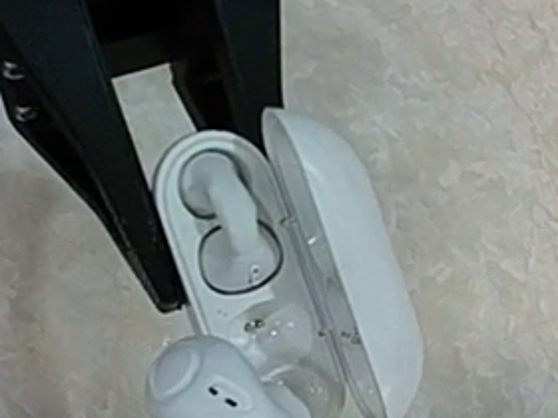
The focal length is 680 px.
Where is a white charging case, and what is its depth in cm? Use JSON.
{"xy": [325, 329], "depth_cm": 12.3}
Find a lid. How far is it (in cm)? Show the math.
Position in the image: (351, 273)
Opposite edges: (298, 114), (401, 416)
Apparent size = sqrt((401 - 298)**2 + (416 - 114)**2) = 319 px
True size ~ 5.9 cm
Depth = focal length * true size / apparent size = 680 * 5.9 / 319 = 12.6 cm
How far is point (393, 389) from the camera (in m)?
0.113
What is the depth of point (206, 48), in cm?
16.5
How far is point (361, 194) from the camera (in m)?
0.120
